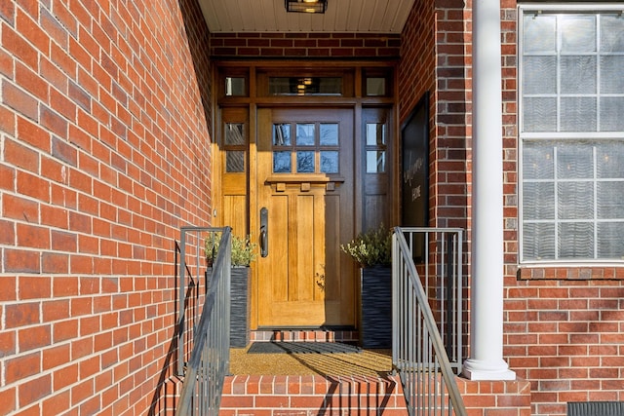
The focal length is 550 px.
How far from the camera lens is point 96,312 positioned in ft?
6.55

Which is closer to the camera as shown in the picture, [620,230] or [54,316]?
[54,316]

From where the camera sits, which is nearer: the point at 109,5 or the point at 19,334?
the point at 19,334

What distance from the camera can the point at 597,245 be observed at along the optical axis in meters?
3.48

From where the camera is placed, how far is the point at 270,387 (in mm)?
3020

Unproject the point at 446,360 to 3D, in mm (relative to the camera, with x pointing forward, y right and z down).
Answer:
(2311, 563, 643)

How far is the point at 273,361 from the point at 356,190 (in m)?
1.71

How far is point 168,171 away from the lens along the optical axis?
3.14m

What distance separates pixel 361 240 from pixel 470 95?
1514mm

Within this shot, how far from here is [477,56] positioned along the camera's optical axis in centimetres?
316

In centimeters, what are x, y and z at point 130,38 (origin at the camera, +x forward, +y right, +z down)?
(248, -82, -76)

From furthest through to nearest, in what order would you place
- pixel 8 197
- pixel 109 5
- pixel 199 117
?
pixel 199 117 > pixel 109 5 > pixel 8 197

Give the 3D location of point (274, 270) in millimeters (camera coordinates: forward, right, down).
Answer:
(4660, -318, 529)

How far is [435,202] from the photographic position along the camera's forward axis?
136 inches

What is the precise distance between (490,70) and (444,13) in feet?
1.98

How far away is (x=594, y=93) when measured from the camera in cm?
353

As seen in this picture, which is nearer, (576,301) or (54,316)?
(54,316)

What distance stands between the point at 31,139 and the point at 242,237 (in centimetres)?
316

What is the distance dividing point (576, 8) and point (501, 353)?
7.33 ft

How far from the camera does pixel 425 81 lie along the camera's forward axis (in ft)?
12.3

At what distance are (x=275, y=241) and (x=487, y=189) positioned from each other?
81.4 inches

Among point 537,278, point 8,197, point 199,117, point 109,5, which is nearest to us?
point 8,197

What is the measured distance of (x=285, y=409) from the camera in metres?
3.02
